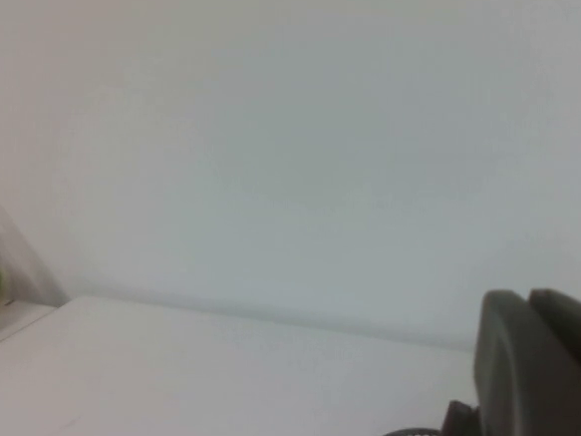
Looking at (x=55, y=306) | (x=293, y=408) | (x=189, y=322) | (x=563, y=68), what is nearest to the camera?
(x=563, y=68)

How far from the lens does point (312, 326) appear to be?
82.3 cm

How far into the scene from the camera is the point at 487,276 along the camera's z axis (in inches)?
26.77

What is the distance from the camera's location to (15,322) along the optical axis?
3.340 feet

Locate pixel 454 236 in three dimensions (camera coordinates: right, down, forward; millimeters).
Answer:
(183, 21, 675)

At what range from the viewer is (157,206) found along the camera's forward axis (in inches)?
33.27

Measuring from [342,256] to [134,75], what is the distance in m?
0.348

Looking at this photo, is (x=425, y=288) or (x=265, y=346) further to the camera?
(x=265, y=346)

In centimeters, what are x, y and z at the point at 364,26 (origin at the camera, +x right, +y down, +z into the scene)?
(7.4, -19.2, 60.9)

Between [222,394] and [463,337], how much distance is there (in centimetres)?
30.0

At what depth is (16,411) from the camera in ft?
2.498

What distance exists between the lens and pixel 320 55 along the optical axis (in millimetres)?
641

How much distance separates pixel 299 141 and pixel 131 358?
1.335 feet

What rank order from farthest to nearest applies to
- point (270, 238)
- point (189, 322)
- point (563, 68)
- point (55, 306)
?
point (55, 306)
point (189, 322)
point (270, 238)
point (563, 68)

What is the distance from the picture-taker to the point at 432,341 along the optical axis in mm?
752

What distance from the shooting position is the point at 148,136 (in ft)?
2.604

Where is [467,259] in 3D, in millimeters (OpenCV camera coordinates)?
(199, 47, 681)

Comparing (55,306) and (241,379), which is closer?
(241,379)

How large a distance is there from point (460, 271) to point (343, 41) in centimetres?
28.9

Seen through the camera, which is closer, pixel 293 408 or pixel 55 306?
pixel 293 408

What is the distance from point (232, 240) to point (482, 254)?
32.5 cm

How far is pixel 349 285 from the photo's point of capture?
0.769 metres

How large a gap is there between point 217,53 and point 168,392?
41.9cm
